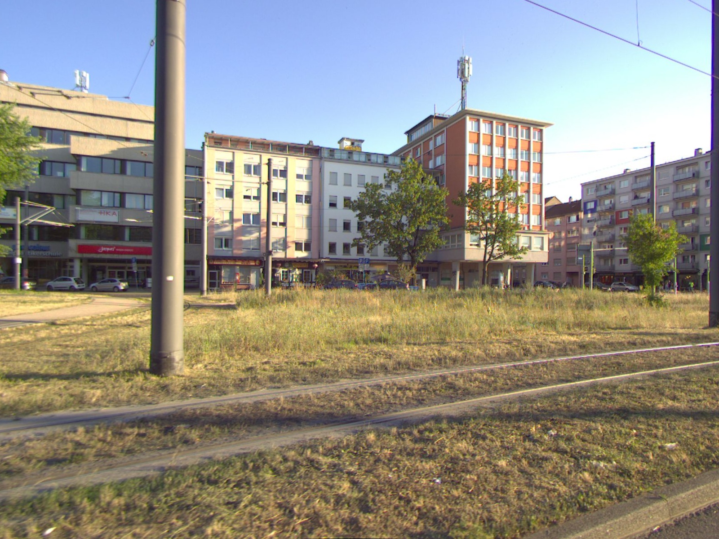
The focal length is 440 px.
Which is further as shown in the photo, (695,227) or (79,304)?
(695,227)

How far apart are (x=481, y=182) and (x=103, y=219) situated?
47.5 metres

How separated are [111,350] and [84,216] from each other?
173ft

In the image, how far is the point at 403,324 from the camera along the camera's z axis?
1273 cm

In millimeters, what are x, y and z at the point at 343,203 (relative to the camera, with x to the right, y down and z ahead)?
(-2216, -8987, 62414)

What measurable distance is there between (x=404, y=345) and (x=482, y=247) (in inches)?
1822

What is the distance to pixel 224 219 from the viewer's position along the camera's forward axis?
5318cm

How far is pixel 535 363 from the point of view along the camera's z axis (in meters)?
7.43

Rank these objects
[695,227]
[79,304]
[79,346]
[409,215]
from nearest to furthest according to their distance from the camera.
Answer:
[79,346]
[79,304]
[409,215]
[695,227]

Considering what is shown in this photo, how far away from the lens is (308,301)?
66.3 ft

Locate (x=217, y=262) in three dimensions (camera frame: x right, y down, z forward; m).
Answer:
(-17.18, -0.74, 53.35)

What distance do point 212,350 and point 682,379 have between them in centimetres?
764

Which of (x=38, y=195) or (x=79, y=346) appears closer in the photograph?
(x=79, y=346)

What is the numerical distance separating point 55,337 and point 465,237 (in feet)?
169

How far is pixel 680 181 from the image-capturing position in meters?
73.8

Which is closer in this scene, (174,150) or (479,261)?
(174,150)

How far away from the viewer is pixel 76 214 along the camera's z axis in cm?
5213

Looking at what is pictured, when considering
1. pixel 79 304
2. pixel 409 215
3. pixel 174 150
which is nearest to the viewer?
pixel 174 150

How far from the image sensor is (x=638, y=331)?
1176 cm

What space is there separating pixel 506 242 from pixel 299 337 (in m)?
45.7

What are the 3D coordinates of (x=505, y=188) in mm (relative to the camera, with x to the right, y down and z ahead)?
(16772, -8917, 50931)

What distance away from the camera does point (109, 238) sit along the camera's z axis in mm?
53439

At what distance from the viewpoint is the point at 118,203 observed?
178 feet
